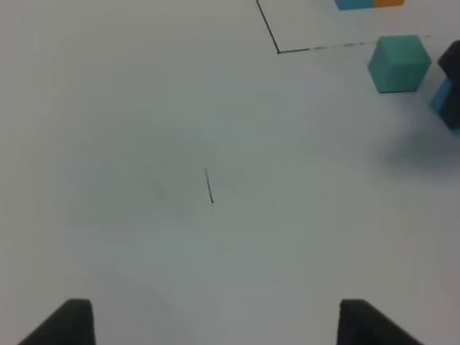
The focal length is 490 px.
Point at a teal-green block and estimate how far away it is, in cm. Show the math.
Pixel: (399, 64)
Opposite edges: (368, 65), (430, 62)
Size in the image = √((430 − 368)² + (65 − 62)²) = 62 px
True size ≈ 5.8 cm
Depth = focal length × true size ÷ size in the image = 490 × 5.8 ÷ 62 = 45.8 cm
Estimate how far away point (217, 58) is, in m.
0.488
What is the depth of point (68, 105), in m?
0.448
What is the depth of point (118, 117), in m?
0.443
